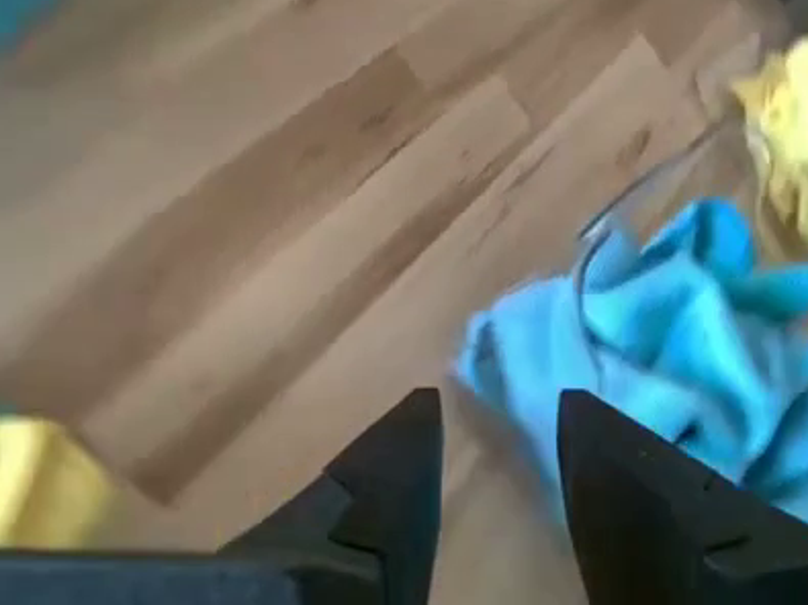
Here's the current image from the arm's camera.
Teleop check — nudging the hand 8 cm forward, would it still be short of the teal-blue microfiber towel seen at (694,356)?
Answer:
yep
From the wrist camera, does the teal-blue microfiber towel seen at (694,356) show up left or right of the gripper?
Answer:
right
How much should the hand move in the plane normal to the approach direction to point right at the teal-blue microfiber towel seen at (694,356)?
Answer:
right by 8.8 cm, then down by 5.3 cm
